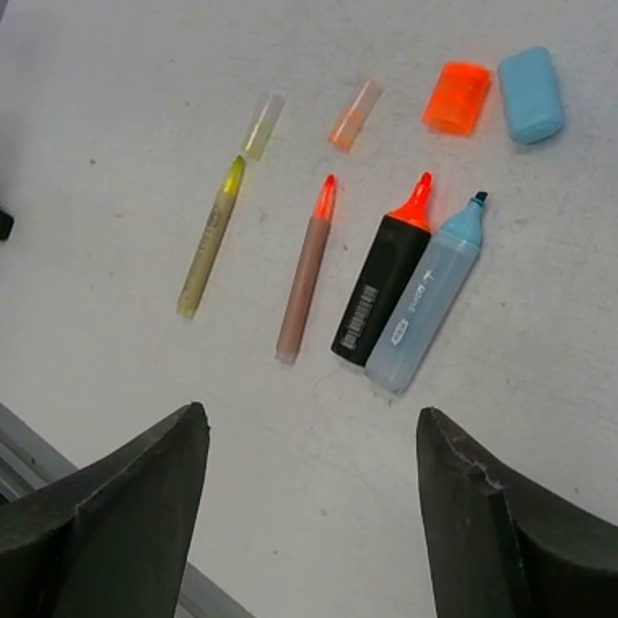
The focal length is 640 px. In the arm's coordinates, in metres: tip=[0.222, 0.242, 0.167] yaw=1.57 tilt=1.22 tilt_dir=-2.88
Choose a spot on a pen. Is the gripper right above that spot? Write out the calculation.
Pen: at (215, 228)
Spot straight below the gripper: (526, 466)
Error right in the picture ≈ -0.180 m
Error up in the picture ≈ 0.151 m
Picture right, in the arm's axes = (cos(yaw), sin(yaw)) = (cos(1.57), sin(1.57)) = (0.001, 1.000)
Picture up, in the arm's axes = (-sin(yaw), cos(yaw)) = (-1.000, 0.001)
Move = error right × picture right + error up × picture up = -0.180 × (0.001, 1.000) + 0.151 × (-1.000, 0.001) = (-0.151, -0.180) m
New position = tip + move = (0.222, 0.242) + (-0.151, -0.180) = (0.071, 0.062) m
Distance to move = √((-0.151)² + (-0.180)²) = 0.235 m
Lined up (within 0.02 m)? 0.235 ≥ 0.02, so no
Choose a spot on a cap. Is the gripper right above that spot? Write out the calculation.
Cap: at (454, 108)
Spot straight below the gripper: (526, 466)
Error right in the picture ≈ -0.017 m
Error up in the picture ≈ 0.171 m
Picture right, in the arm's axes = (cos(yaw), sin(yaw)) = (cos(1.57), sin(1.57)) = (0.001, 1.000)
Picture up, in the arm's axes = (-sin(yaw), cos(yaw)) = (-1.000, 0.001)
Move = error right × picture right + error up × picture up = -0.017 × (0.001, 1.000) + 0.171 × (-1.000, 0.001) = (-0.171, -0.017) m
New position = tip + move = (0.222, 0.242) + (-0.171, -0.017) = (0.051, 0.225) m
Distance to move = √((-0.171)² + (-0.017)²) = 0.172 m
Lined up (within 0.02 m)? 0.172 ≥ 0.02, so no
